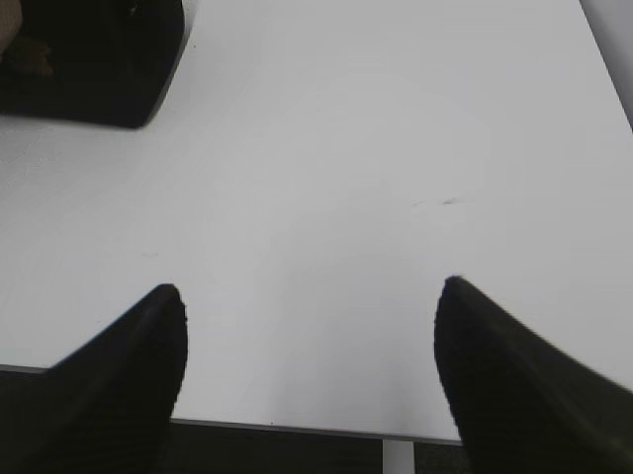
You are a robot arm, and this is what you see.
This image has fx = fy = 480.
Estimate the distance from the camera to the point at (x=48, y=410). Use mm. Answer: 69 millimetres
Depth reading at the point at (x=472, y=112) in mm? Answer: 460 millimetres
Camera-to-point at (x=71, y=184) range in mm? Answer: 416 millimetres
